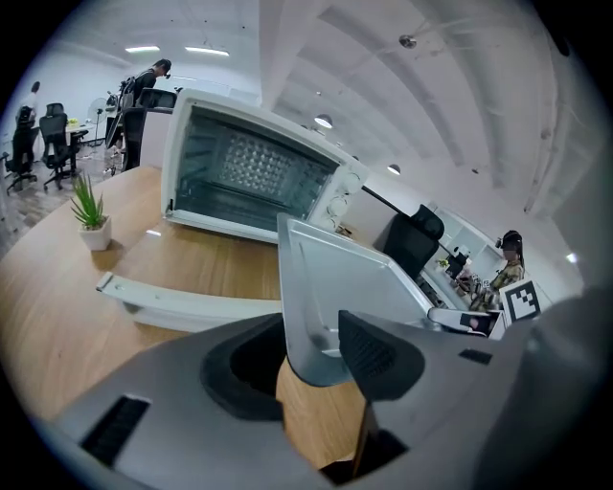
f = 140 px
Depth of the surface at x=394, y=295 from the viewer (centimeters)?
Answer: ~18.1 centimeters.
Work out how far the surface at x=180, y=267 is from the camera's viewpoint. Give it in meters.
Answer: ~0.190 meters.
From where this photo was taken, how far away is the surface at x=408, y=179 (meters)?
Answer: ~4.685 meters.
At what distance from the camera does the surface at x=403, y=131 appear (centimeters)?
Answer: ~333.3 centimeters.
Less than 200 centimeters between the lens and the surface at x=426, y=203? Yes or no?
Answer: No.
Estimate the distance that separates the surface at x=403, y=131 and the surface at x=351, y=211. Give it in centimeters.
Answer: ~491.2 centimeters.
